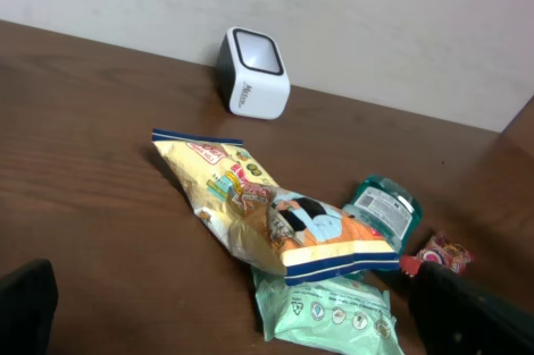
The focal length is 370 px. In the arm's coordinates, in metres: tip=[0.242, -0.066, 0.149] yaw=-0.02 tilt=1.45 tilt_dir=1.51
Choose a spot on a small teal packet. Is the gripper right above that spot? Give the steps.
Small teal packet: at (327, 314)
Spot straight below the gripper: below the picture
Gap right in the picture ≈ 0.122 m
Gap up in the picture ≈ 0.095 m
Picture right, in the arm's axes = (cos(yaw), sin(yaw)) = (cos(-0.02), sin(-0.02)) = (1.000, -0.020)
Picture up, in the arm's axes = (-sin(yaw), cos(yaw)) = (0.020, 1.000)
Move = gap right × picture right + gap up × picture up = 0.122 × (1.000, -0.020) + 0.095 × (0.020, 1.000) = (0.124, 0.093) m
Goal = tip + move = (0.242, -0.066) + (0.124, 0.093) = (0.366, 0.027) m
Distance to move = √(0.124² + 0.093²) = 0.155 m
Lined up (within 0.02 m)? 0.155 ≥ 0.02, so no
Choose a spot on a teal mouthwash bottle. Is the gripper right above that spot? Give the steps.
Teal mouthwash bottle: at (389, 209)
Spot straight below the gripper: below the picture
Gap right in the picture ≈ 0.221 m
Gap up in the picture ≈ 0.232 m
Picture right, in the arm's axes = (cos(yaw), sin(yaw)) = (cos(-0.02), sin(-0.02)) = (1.000, -0.020)
Picture up, in the arm's axes = (-sin(yaw), cos(yaw)) = (0.020, 1.000)
Move = gap right × picture right + gap up × picture up = 0.221 × (1.000, -0.020) + 0.232 × (0.020, 1.000) = (0.226, 0.228) m
Goal = tip + move = (0.242, -0.066) + (0.226, 0.228) = (0.468, 0.162) m
Distance to move = √(0.226² + 0.228²) = 0.321 m
Lined up (within 0.02 m)? 0.321 ≥ 0.02, so no
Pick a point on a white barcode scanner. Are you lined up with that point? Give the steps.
White barcode scanner: at (255, 87)
Spot straight below the gripper: below the picture
Gap right in the picture ≈ 0.071 m
Gap up in the picture ≈ 0.399 m
Picture right, in the arm's axes = (cos(yaw), sin(yaw)) = (cos(-0.02), sin(-0.02)) = (1.000, -0.020)
Picture up, in the arm's axes = (-sin(yaw), cos(yaw)) = (0.020, 1.000)
Move = gap right × picture right + gap up × picture up = 0.071 × (1.000, -0.020) + 0.399 × (0.020, 1.000) = (0.079, 0.398) m
Goal = tip + move = (0.242, -0.066) + (0.079, 0.398) = (0.321, 0.332) m
Distance to move = √(0.079² + 0.398²) = 0.406 m
Lined up (within 0.02 m)? 0.406 ≥ 0.02, so no
